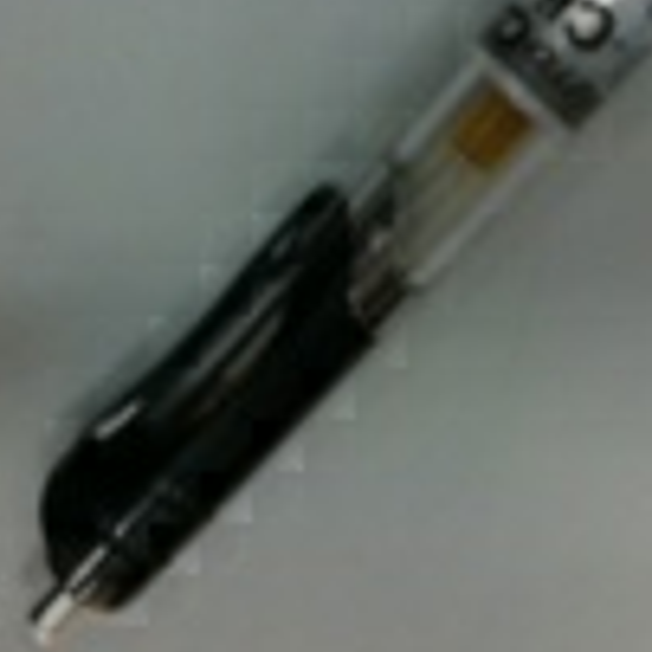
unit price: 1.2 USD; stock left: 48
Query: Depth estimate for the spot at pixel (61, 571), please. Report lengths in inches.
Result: 4.0 inches
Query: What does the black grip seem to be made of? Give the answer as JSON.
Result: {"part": "black grip", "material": "probably rubber or soft plastic"}
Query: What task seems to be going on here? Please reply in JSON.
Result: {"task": "unclear", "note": "a pen is seen up close, but nothing is visibly being done with it"}
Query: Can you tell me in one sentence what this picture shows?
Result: A blurry close-up of a pen with a black grip and a clear barrel section, lying diagonally against a plain grey background.
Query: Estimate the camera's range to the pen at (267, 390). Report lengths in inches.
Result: 3.8 inches
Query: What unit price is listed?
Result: 1.2 USD
